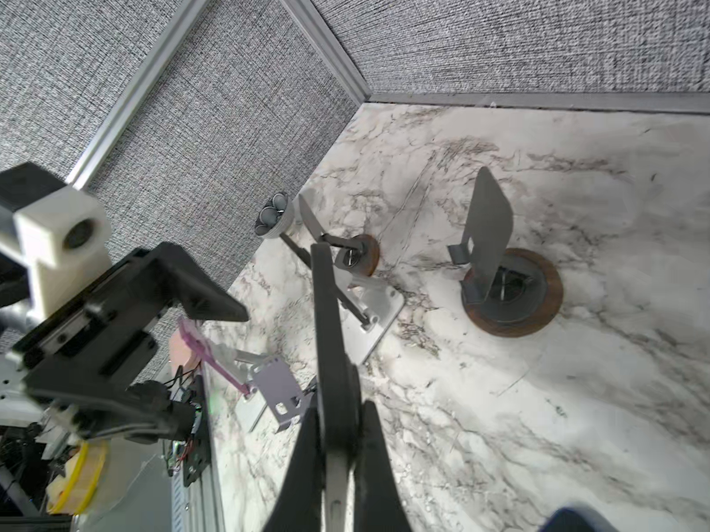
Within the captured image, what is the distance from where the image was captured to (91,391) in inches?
6.01

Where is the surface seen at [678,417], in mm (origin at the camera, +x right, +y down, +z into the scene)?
(220, 97, 232)

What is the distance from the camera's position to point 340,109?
2.626ft

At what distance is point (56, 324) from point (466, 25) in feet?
1.905

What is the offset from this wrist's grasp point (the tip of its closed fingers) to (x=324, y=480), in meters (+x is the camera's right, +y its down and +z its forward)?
(0.003, 0.003, -0.020)

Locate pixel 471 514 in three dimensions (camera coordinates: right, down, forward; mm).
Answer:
(98, 198, 273)

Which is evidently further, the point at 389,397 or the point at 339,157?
the point at 339,157

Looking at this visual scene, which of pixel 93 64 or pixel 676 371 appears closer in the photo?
pixel 676 371

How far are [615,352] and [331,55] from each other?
2.478 ft

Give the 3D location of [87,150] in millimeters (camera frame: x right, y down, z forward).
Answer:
(-556, -224, 555)

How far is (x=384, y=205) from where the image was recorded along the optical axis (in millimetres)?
524

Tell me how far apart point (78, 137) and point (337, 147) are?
551 millimetres

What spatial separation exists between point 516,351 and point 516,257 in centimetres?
9.2

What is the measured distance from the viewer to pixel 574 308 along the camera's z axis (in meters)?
0.294

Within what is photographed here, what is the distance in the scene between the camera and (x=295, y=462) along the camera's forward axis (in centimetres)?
7.1

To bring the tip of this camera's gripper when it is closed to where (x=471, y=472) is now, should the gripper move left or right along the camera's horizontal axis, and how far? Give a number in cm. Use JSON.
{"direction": "right", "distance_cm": 11.3}

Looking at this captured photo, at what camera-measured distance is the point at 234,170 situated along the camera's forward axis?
2.386 feet

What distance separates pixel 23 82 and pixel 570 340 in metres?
0.903

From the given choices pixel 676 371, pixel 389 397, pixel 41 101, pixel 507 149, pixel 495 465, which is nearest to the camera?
pixel 676 371

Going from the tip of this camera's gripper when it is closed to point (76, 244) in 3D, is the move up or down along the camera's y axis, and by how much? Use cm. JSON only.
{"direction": "up", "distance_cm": 5.8}

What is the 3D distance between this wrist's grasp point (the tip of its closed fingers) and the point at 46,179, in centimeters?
17.7

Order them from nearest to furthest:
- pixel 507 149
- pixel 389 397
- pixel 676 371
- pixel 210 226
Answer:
pixel 676 371
pixel 389 397
pixel 507 149
pixel 210 226

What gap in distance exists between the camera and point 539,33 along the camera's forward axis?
1.283 ft

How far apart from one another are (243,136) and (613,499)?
79.9 centimetres

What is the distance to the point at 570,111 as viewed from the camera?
38.6 cm

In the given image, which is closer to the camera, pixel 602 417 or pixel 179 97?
pixel 602 417

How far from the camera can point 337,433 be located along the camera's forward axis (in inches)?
2.79
